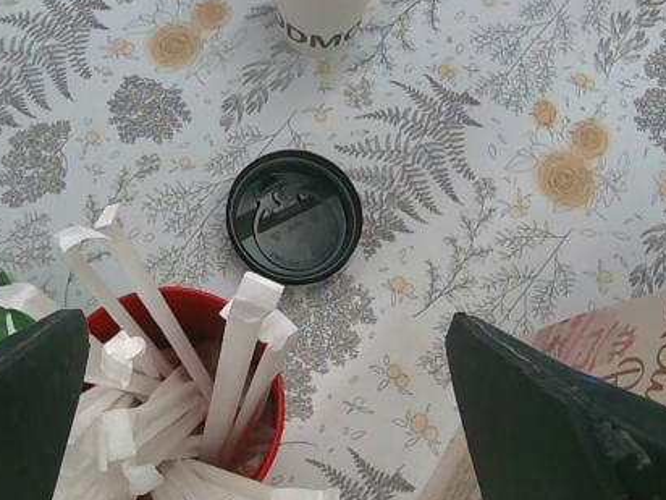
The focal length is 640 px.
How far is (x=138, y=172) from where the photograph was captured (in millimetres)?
451

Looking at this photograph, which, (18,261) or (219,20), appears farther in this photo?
(219,20)

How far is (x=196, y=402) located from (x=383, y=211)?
0.227 metres

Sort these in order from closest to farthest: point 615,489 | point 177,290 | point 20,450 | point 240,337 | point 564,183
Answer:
point 615,489, point 20,450, point 240,337, point 177,290, point 564,183

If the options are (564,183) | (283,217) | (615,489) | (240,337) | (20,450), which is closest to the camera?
(615,489)

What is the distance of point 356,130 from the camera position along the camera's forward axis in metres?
0.482

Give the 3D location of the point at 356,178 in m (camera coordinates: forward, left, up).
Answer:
(0.470, -0.016, 0.052)

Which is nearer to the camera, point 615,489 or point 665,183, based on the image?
point 615,489

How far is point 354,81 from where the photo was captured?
49.4 centimetres

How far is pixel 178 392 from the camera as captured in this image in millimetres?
272

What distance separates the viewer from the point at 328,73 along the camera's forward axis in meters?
0.493

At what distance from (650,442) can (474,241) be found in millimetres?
395

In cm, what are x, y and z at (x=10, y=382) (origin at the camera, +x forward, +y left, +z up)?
(10.3, 5.5, -2.3)

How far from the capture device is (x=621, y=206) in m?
0.488

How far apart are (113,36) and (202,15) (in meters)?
0.072

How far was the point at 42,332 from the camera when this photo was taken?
120mm

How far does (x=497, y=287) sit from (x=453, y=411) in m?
0.093

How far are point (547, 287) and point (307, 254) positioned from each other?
172 millimetres

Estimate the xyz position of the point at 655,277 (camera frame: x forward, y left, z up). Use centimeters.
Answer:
(47.4, -23.0, -2.0)

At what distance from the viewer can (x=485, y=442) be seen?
128mm

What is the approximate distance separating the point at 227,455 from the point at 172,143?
0.809 ft

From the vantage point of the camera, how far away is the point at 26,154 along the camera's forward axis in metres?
0.445

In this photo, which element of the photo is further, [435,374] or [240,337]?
[435,374]
